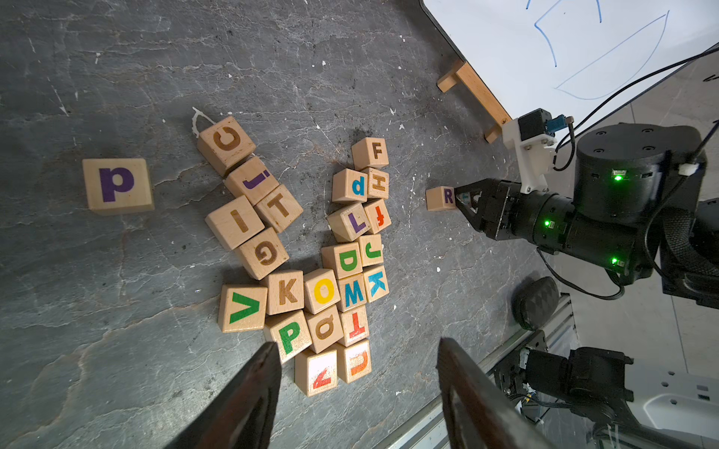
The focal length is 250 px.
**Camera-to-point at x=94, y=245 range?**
~169 mm

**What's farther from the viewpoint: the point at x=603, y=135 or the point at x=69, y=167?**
the point at x=603, y=135

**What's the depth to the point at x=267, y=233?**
~207 mm

